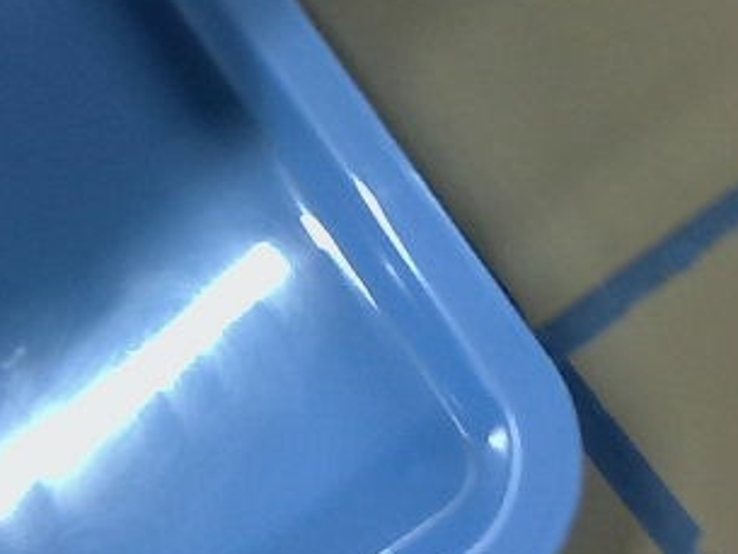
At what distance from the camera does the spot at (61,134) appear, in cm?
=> 31.8 centimetres
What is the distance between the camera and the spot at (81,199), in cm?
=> 31.3 centimetres
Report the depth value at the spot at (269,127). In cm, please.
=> 30.0 centimetres
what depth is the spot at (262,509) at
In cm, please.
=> 28.3 centimetres
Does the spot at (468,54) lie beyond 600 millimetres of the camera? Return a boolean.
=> False
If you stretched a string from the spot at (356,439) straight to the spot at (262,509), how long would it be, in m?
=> 0.030 metres
